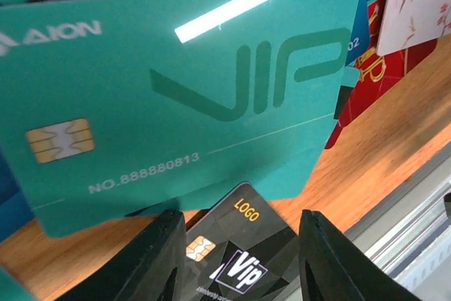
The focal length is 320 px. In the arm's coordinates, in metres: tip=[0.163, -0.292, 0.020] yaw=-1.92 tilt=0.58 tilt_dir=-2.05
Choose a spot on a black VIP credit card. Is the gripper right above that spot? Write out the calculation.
Black VIP credit card: at (241, 250)
Where the gripper would land: (223, 204)
Gap right in the picture ≈ 0.007 m
Gap up in the picture ≈ -0.028 m
Picture right, in the arm's axes = (cos(yaw), sin(yaw)) = (cos(-1.92), sin(-1.92)) = (-0.342, -0.940)
Picture up, in the arm's axes = (-sin(yaw), cos(yaw)) = (0.940, -0.342)
Move = gap right × picture right + gap up × picture up = 0.007 × (-0.342, -0.940) + (-0.028) × (0.940, -0.342) = (-0.029, 0.003) m
New position = tip + move = (0.163, -0.292) + (-0.029, 0.003) = (0.134, -0.289) m
Length of the move = √((-0.029)² + 0.003²) = 0.029 m
Lined up (within 0.02 m)? 0.029 ≥ 0.02, so no
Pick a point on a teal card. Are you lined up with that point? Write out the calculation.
Teal card: at (133, 101)
Where the gripper would land: (223, 204)
Gap right in the picture ≈ -0.023 m
Gap up in the picture ≈ 0.045 m
Picture right, in the arm's axes = (cos(yaw), sin(yaw)) = (cos(-1.92), sin(-1.92)) = (-0.342, -0.940)
Picture up, in the arm's axes = (-sin(yaw), cos(yaw)) = (0.940, -0.342)
Move = gap right × picture right + gap up × picture up = -0.023 × (-0.342, -0.940) + 0.045 × (0.940, -0.342) = (0.050, 0.006) m
New position = tip + move = (0.163, -0.292) + (0.050, 0.006) = (0.213, -0.286) m
Length of the move = √(0.050² + 0.006²) = 0.050 m
Lined up (within 0.02 m)? 0.050 ≥ 0.02, so no
